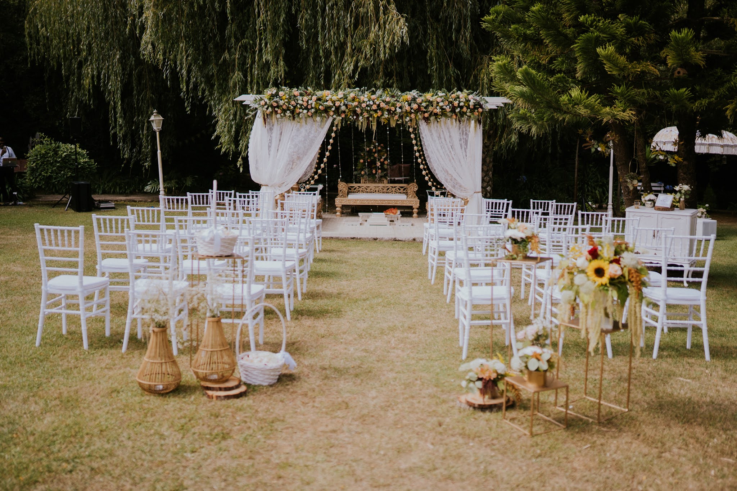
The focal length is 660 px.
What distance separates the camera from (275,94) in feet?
32.6

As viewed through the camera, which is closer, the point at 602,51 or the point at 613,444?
the point at 613,444

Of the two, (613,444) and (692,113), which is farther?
(692,113)

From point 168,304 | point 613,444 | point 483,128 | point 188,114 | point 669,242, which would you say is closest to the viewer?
point 613,444

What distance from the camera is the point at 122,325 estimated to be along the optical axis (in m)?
5.24

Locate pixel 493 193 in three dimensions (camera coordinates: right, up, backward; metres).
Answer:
(3.02, 1.26, -15.95)

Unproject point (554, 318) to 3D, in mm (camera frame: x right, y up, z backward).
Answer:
(1501, -587, -5332)

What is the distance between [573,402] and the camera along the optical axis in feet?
12.3

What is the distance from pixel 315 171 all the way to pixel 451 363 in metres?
13.0

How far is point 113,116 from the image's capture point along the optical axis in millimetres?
14922

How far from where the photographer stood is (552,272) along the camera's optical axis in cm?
448

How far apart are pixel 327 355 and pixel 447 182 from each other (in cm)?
634

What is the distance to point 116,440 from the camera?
125 inches

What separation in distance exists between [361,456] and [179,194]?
1442 centimetres

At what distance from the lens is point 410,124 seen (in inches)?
403

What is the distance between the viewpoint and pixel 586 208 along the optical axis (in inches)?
565

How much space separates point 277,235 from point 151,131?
958 centimetres

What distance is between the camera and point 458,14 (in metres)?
11.6

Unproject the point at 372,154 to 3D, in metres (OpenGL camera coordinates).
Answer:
(0.09, 2.06, -14.96)

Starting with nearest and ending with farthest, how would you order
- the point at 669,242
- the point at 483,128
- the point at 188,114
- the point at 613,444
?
the point at 613,444
the point at 669,242
the point at 483,128
the point at 188,114

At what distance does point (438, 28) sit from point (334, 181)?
625 centimetres

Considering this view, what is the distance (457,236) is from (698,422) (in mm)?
3283

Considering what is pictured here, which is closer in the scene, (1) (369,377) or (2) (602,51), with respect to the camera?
(1) (369,377)
